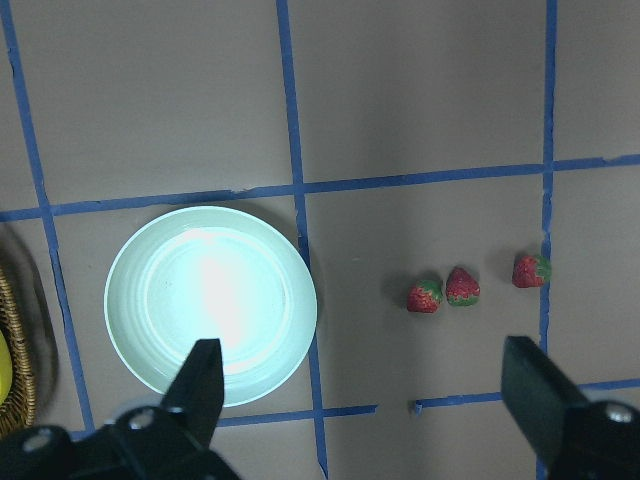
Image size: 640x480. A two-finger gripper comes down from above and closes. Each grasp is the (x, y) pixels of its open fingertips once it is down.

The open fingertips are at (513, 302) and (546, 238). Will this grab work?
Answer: Yes

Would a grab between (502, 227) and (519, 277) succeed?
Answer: No

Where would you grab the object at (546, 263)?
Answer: [[515, 298], [536, 239]]

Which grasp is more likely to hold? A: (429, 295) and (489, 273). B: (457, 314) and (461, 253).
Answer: B

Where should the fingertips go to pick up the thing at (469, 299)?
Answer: [[458, 246], [459, 321]]

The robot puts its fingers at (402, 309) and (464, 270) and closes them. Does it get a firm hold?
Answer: No

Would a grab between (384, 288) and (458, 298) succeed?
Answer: No

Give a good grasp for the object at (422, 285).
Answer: [[401, 322], [443, 266]]

